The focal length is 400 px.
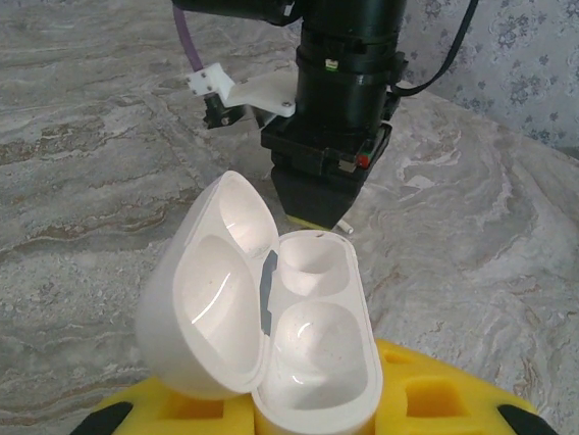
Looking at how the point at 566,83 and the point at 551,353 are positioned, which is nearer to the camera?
the point at 551,353

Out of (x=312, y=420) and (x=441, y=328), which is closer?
(x=312, y=420)

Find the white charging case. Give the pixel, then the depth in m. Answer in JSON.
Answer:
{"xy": [318, 376], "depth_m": 0.067}

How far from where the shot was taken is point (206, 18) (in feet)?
1.887

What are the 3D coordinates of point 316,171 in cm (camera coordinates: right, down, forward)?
(1.6, -2.8, 23.9)

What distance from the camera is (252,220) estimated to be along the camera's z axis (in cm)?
9.8

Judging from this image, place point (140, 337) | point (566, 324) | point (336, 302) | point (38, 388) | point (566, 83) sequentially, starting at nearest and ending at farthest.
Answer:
point (140, 337)
point (336, 302)
point (38, 388)
point (566, 324)
point (566, 83)

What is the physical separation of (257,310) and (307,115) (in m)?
0.194

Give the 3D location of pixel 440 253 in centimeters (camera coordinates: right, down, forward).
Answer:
(13.0, 3.1, 33.7)

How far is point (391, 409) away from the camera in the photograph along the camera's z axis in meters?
0.059

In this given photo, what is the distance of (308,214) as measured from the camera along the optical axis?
0.925 feet

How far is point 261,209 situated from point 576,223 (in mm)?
449

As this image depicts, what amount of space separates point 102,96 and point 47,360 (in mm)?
264

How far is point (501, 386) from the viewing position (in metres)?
0.260

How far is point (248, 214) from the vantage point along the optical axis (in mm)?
98

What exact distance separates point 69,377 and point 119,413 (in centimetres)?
18.2

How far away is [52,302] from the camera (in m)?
0.238

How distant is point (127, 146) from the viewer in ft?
1.136
